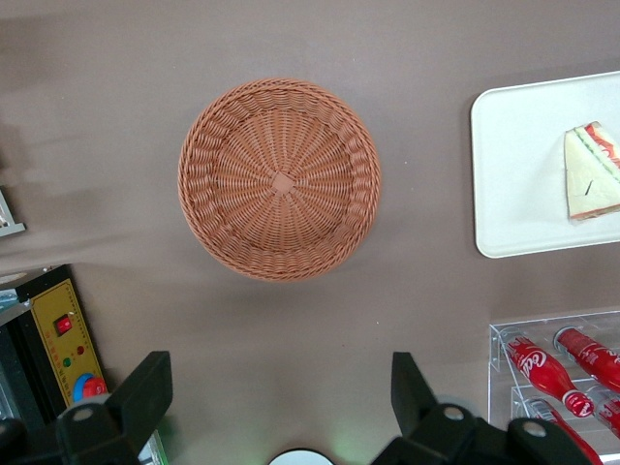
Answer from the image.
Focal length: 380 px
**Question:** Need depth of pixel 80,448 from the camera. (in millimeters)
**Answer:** In this image, the depth of pixel 80,448 is roughly 90 millimeters.

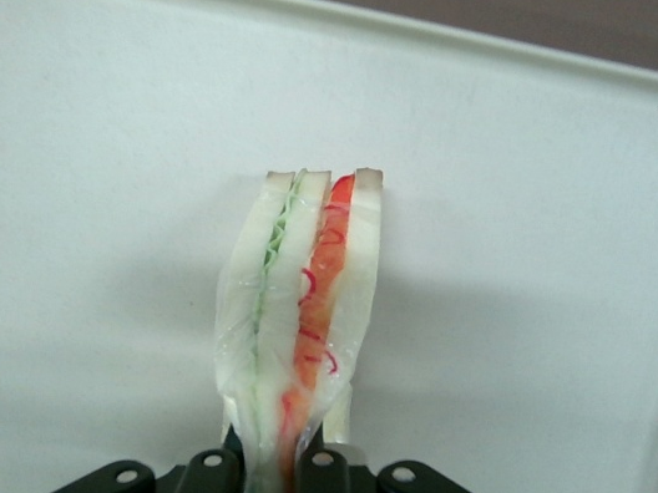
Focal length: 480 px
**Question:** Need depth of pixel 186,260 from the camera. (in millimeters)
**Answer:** In this image, the depth of pixel 186,260 is roughly 218 millimeters.

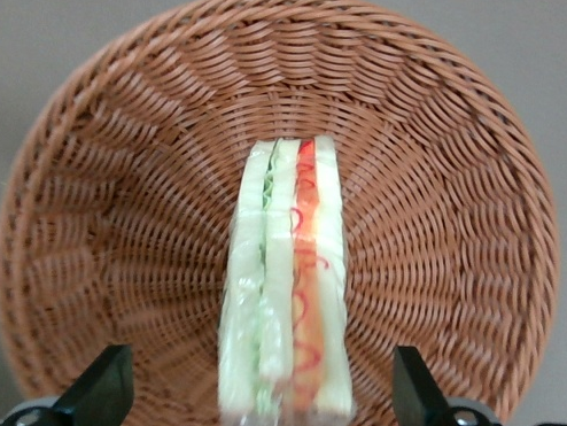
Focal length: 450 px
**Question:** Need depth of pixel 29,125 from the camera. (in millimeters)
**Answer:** In this image, the depth of pixel 29,125 is roughly 270 millimeters.

